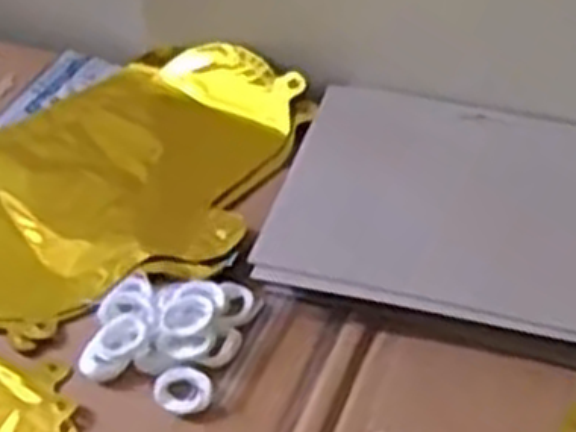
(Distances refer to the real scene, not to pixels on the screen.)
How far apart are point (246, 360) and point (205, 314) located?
30 mm

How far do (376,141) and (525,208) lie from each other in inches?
3.78

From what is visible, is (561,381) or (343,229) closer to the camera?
(561,381)

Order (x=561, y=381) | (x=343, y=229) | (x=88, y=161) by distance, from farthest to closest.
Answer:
(x=88, y=161) > (x=343, y=229) > (x=561, y=381)

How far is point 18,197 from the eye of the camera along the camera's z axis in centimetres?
68.2

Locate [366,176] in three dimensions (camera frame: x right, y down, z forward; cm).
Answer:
(4.4, -2.3, 68.0)

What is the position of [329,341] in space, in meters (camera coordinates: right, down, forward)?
(0.021, 0.064, 0.608)

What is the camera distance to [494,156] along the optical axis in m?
0.697

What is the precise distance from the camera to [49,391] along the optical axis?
579 mm

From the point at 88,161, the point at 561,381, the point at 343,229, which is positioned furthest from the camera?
the point at 88,161

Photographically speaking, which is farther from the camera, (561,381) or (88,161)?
(88,161)

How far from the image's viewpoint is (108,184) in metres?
0.708

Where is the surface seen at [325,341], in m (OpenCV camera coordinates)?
(0.019, 0.064, 0.608)

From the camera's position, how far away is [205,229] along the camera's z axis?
65.5 centimetres

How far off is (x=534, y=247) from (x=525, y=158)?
0.243ft

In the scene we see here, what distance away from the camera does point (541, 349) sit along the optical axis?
59.2 centimetres

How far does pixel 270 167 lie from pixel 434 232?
0.388 ft

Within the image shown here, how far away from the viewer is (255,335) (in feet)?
1.987

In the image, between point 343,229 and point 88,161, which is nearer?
point 343,229

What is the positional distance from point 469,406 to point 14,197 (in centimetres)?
28.2

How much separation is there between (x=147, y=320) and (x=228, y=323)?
0.040 metres

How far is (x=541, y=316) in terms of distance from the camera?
607 mm

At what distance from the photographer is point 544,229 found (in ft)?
2.133
